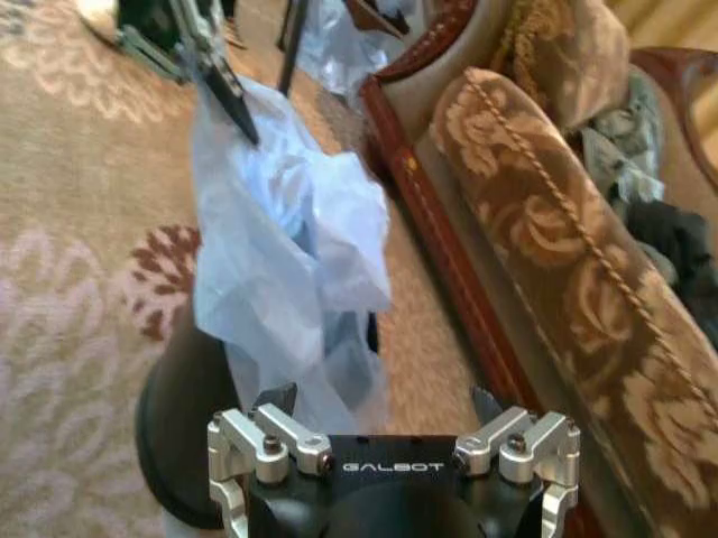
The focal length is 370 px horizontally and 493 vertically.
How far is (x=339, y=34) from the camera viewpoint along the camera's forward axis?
55.96 inches

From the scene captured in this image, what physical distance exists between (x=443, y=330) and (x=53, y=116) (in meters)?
0.928

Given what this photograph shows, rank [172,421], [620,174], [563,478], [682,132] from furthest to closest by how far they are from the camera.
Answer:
[682,132] → [620,174] → [172,421] → [563,478]

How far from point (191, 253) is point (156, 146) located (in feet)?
0.662

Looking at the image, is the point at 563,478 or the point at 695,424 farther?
the point at 695,424

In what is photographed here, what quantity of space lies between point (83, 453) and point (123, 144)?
43.4 cm

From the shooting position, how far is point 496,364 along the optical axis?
91.1cm

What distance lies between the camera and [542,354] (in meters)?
0.836

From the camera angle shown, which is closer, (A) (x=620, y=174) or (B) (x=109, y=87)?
(B) (x=109, y=87)

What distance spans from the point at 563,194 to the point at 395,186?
56.6cm

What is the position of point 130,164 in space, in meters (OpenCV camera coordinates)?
(-0.423, -0.155, 0.663)

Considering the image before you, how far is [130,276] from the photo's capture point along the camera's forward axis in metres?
0.567

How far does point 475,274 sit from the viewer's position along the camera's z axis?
96.5 cm

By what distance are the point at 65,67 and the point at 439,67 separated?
87.0cm

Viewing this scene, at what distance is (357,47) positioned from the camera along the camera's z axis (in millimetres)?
1484

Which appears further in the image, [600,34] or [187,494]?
[600,34]

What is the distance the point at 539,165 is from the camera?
812mm

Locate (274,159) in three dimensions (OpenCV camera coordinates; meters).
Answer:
(-0.081, -0.081, 0.335)

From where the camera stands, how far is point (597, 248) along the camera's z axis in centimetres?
73.7

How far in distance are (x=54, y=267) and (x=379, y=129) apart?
883 millimetres

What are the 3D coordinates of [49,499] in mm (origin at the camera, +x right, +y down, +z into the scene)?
(-343, 183, 399)

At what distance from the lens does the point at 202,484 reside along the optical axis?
425 mm

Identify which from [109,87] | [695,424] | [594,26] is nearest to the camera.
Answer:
[695,424]
